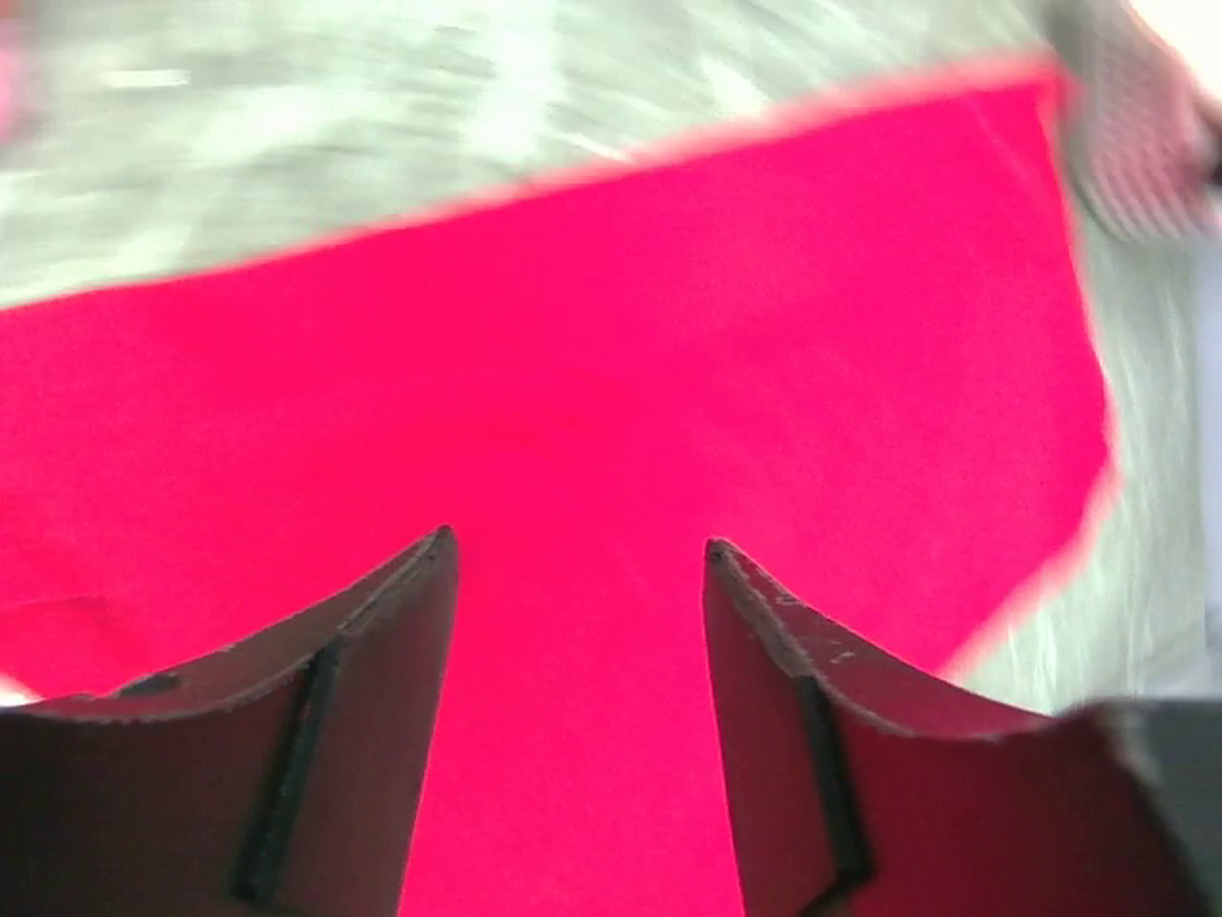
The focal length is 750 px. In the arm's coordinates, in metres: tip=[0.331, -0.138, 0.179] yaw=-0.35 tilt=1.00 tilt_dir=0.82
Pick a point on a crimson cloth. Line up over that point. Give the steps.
Crimson cloth: at (799, 342)
Where the gripper would land: (375, 508)
Error right in the image: about 0.223 m
Error up in the image: about 0.085 m
Image right, in the arm's axes = (cos(yaw), sin(yaw)) = (cos(-0.35), sin(-0.35)) = (0.939, -0.343)
Image up, in the arm's axes = (-sin(yaw), cos(yaw)) = (0.343, 0.939)
Move = error right * image right + error up * image up = 0.223 * (0.939, -0.343) + 0.085 * (0.343, 0.939) = (0.239, 0.003) m
New position = tip + move = (0.331, -0.138) + (0.239, 0.003) = (0.570, -0.135) m
Length of the move = sqrt(0.239^2 + 0.003^2) = 0.239 m
Lined up before moving (within 0.02 m)? 0.239 >= 0.02, so no
